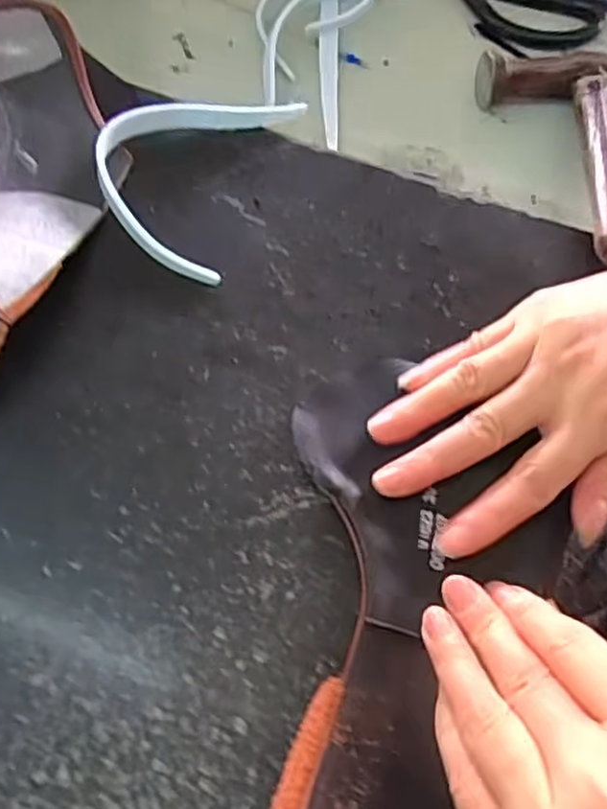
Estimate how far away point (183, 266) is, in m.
0.335
